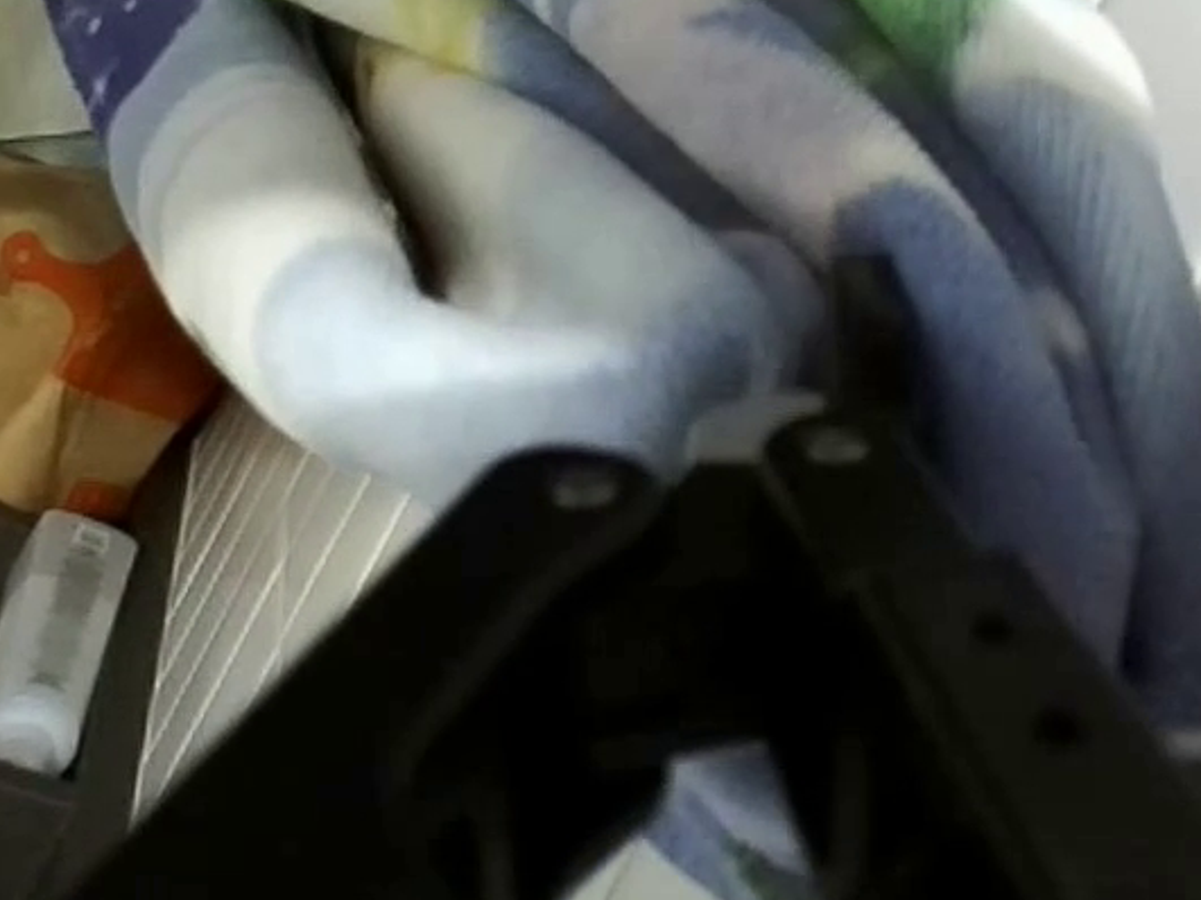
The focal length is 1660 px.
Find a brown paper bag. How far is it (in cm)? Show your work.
Position in the image: (35, 331)
Edge pixels: (11, 505), (90, 170)
Span in pixels = sqrt((90 - 11)^2 + (505 - 170)^2) = 344 px
Actual span ≈ 22.2 cm
Depth = focal length * actual span / span in pixels = 1660 * 22.2 / 344 = 107.1 cm
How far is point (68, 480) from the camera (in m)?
1.07
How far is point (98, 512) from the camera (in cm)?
108.5
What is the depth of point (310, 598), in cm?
66.5
